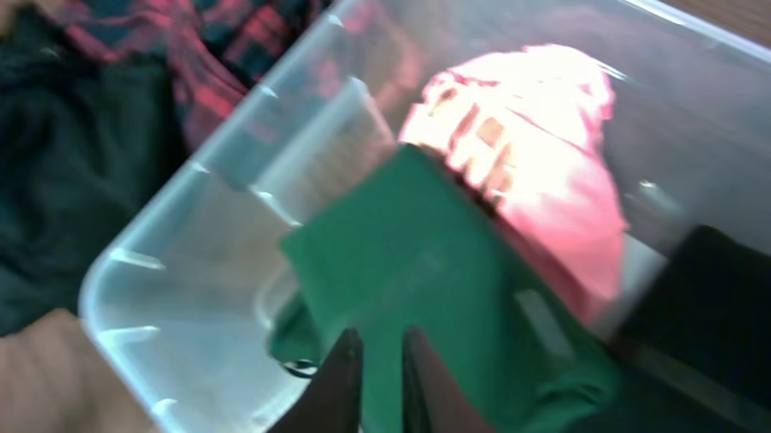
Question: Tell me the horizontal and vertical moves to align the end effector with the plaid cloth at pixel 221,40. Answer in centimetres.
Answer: Left: 12.7 centimeters; up: 6.9 centimeters.

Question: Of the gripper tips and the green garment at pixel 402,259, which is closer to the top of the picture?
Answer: The green garment at pixel 402,259.

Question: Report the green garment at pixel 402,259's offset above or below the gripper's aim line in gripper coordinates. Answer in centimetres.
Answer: Down: 3.9 centimeters.

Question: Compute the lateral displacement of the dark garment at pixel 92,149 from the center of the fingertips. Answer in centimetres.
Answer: Left: 22.7 centimeters.

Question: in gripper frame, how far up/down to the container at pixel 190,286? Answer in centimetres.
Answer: Down: 5.6 centimeters.

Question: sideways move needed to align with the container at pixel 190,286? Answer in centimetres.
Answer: Left: 10.8 centimeters.

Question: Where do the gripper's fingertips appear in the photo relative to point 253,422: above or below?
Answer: Above.

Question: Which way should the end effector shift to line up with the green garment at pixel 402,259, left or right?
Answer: Right.

